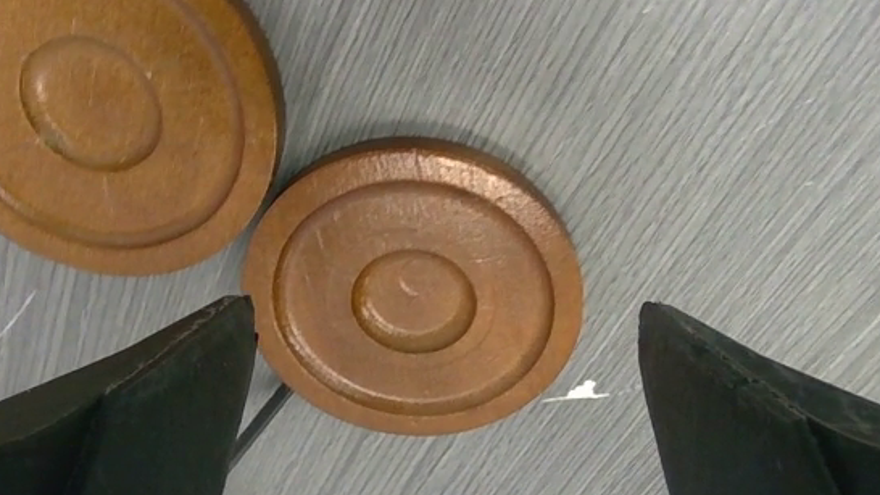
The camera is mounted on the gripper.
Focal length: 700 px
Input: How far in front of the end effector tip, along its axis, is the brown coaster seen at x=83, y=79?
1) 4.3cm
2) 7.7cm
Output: 2
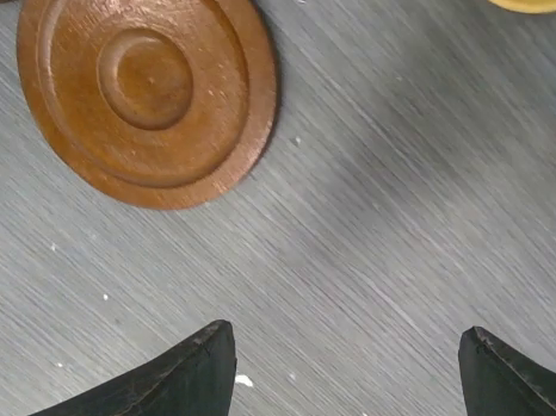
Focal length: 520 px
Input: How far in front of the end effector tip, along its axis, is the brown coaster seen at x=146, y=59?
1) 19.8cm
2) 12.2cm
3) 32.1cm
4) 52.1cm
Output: 2
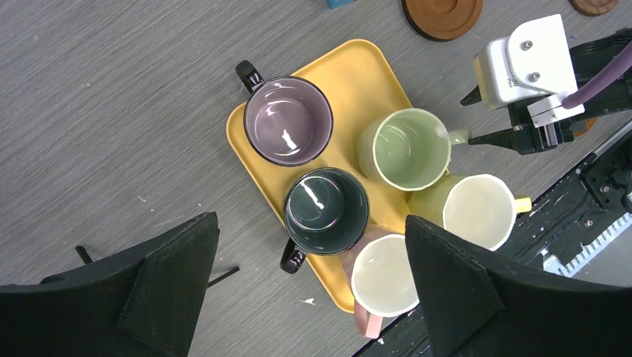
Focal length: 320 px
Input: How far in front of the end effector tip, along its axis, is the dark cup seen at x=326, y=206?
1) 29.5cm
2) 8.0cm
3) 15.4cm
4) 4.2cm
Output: 3
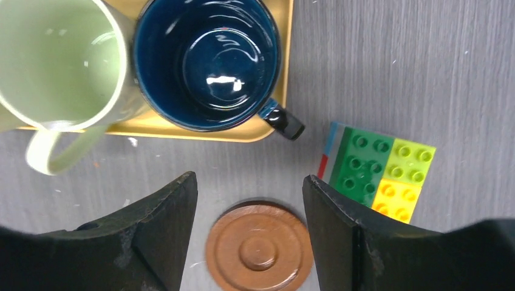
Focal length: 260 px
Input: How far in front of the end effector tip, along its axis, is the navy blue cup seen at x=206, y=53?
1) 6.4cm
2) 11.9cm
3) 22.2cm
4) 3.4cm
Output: 2
